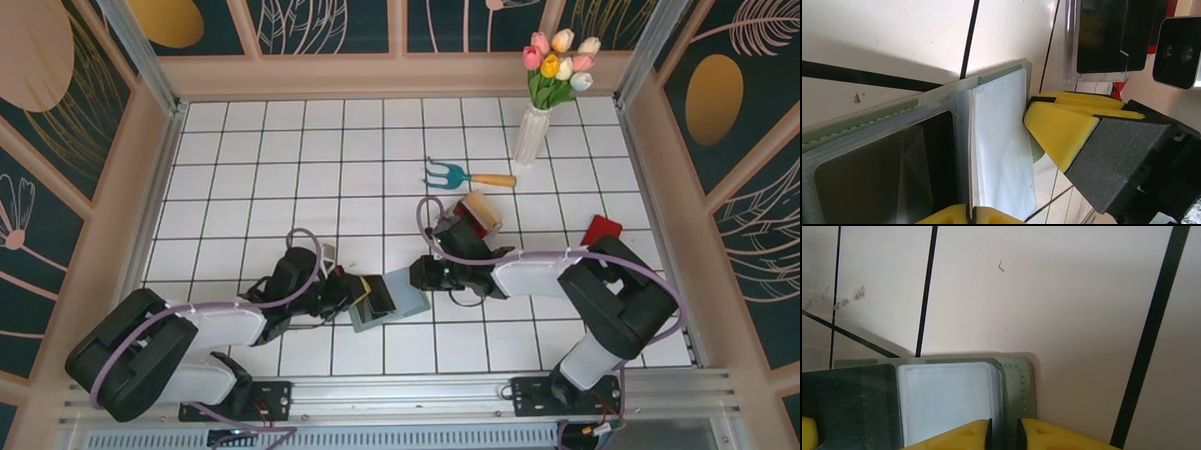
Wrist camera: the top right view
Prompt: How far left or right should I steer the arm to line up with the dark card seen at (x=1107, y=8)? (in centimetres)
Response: 10.2 centimetres right

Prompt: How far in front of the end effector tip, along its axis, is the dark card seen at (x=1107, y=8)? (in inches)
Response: approx. 6.4 inches

